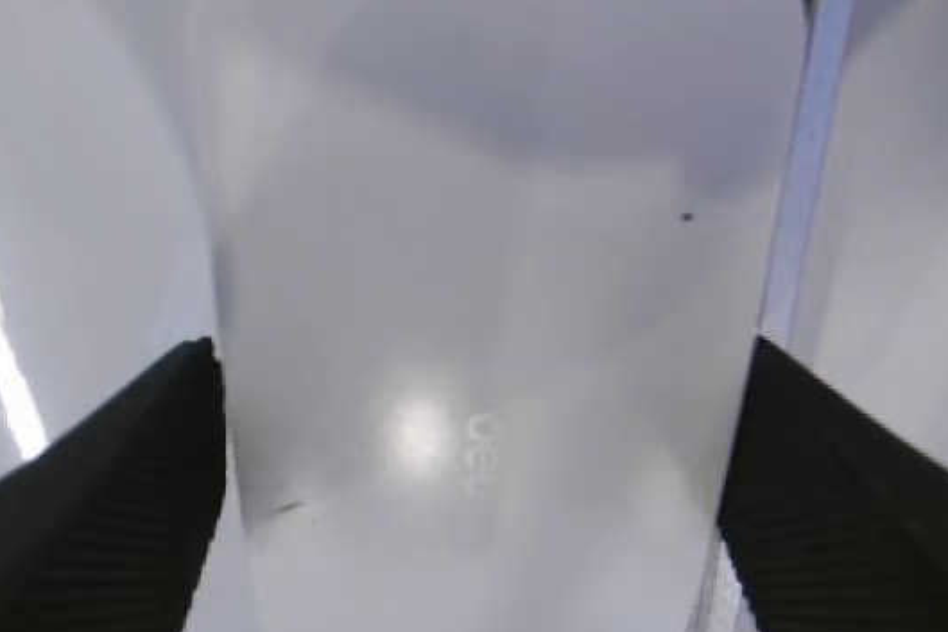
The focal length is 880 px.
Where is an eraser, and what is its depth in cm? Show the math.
Position in the image: (488, 170)
Endpoints: (217, 275), (764, 275)
Apparent span = 764 - 217 = 547 px
Real span ≈ 6.5 cm
Depth = focal length × real span / apparent span = 880 × 6.5 / 547 = 10.5 cm
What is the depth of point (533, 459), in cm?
11.4
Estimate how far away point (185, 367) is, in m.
0.106
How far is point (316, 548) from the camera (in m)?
0.120
